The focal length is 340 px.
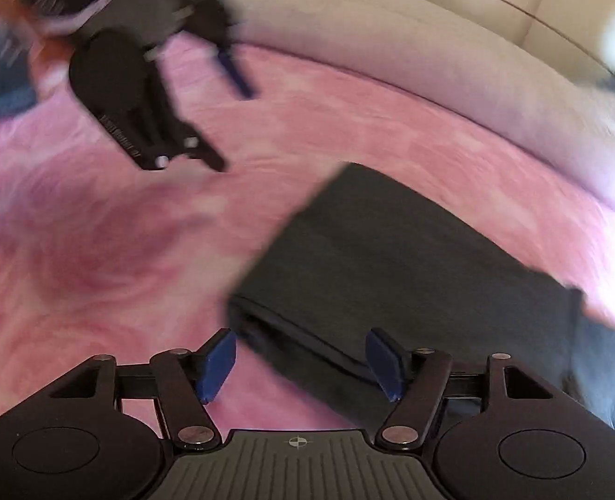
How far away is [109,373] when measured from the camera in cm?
7.5

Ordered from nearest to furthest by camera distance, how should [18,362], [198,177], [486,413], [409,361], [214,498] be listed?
[214,498] → [486,413] → [409,361] → [18,362] → [198,177]

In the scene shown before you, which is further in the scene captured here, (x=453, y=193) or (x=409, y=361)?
(x=453, y=193)

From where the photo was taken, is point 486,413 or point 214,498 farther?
point 486,413

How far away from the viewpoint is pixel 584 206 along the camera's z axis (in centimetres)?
41.2

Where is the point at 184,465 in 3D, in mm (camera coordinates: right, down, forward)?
(-20, 35, 46)

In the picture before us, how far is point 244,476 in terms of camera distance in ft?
0.149

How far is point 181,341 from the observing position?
20.8 centimetres

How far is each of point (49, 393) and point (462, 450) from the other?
0.090 meters

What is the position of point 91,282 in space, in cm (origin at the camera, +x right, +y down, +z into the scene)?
(-15.8, 2.3, 21.9)

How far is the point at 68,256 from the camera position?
0.227 metres

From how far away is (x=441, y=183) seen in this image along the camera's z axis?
0.363 meters

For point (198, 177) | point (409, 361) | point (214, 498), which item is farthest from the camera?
point (198, 177)

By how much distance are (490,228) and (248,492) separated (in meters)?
0.361

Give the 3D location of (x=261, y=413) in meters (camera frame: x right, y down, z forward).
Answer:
(-0.026, 0.095, 0.185)

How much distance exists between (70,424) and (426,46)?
58.9 centimetres

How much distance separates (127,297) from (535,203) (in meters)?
0.467

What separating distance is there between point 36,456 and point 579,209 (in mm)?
594

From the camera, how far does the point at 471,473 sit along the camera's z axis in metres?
0.043

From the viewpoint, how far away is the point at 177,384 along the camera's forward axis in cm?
7.7

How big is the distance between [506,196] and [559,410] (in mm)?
385

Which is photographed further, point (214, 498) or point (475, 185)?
point (475, 185)

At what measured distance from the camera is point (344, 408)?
19.3 centimetres
